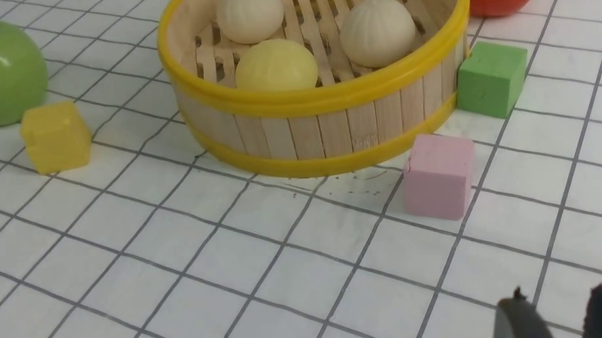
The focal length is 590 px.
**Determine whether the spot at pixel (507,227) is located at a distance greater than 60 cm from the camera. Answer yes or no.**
no

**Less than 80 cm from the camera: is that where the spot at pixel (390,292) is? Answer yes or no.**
yes

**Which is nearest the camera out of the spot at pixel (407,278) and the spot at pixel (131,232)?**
the spot at pixel (407,278)

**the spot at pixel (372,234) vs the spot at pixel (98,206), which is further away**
the spot at pixel (98,206)

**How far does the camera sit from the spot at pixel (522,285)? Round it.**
~31 cm

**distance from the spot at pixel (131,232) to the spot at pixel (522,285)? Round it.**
~24 cm

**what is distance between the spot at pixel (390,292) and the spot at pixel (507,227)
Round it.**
~8 cm

